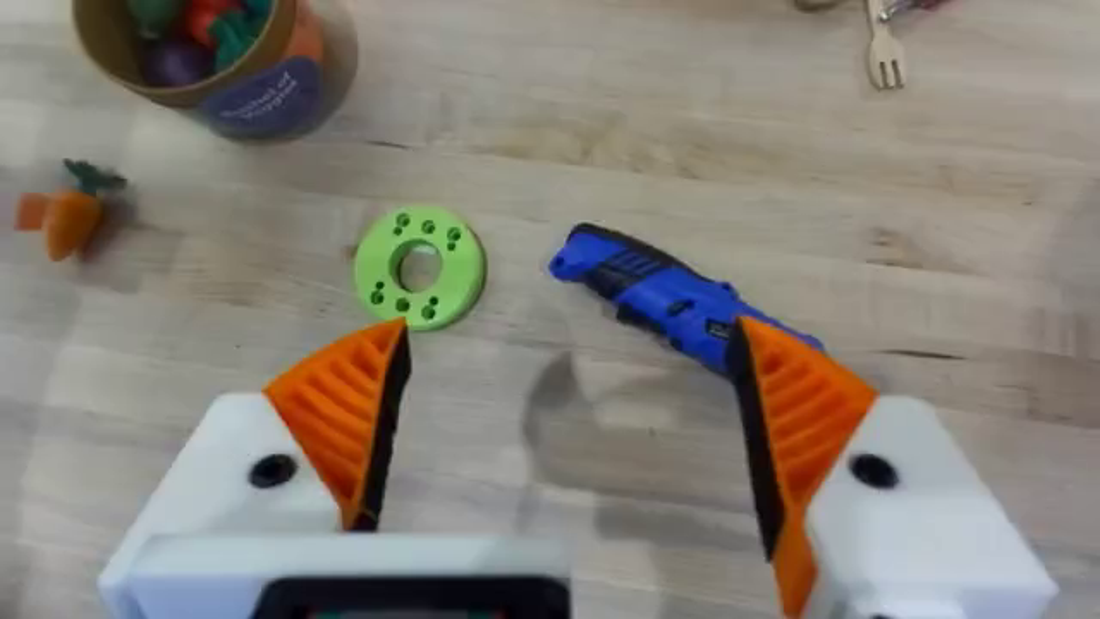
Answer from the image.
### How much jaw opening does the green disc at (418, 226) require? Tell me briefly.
About 9.1 cm.

